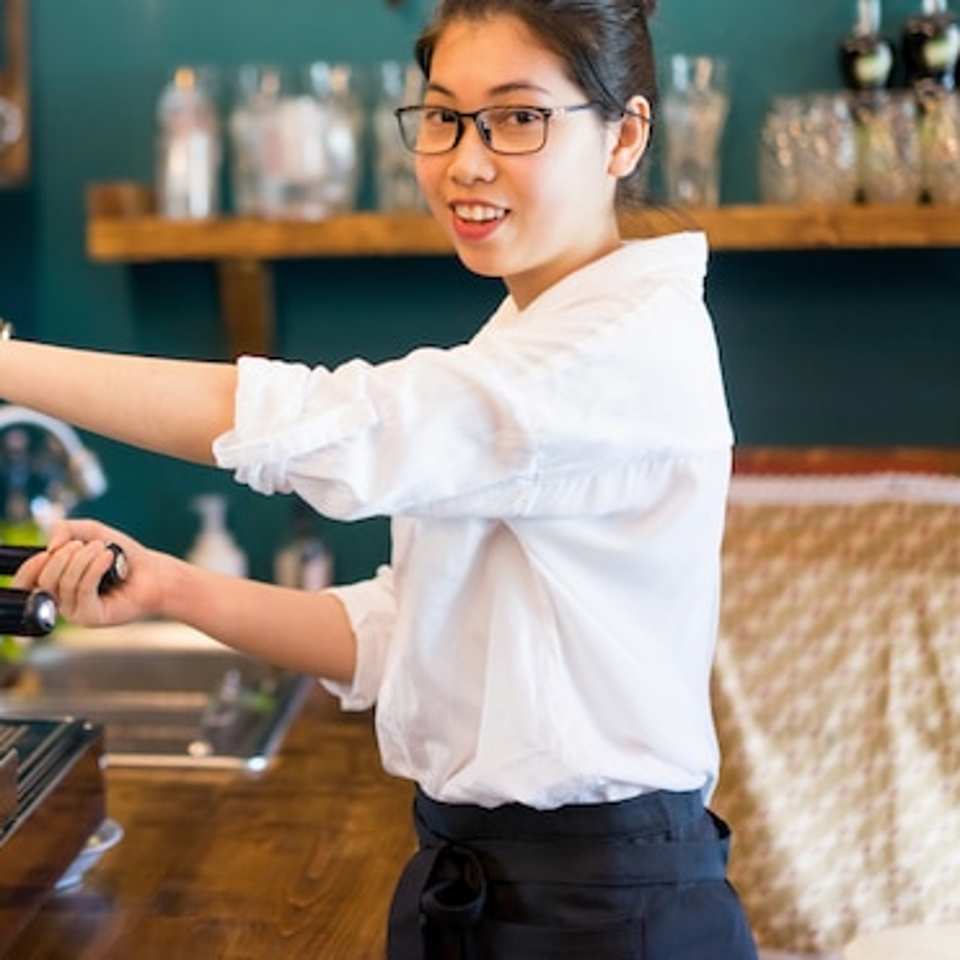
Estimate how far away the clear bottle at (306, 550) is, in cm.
333.4
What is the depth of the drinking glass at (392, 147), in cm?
323.2
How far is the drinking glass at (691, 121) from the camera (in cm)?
311.5
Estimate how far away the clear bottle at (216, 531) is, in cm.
334.4
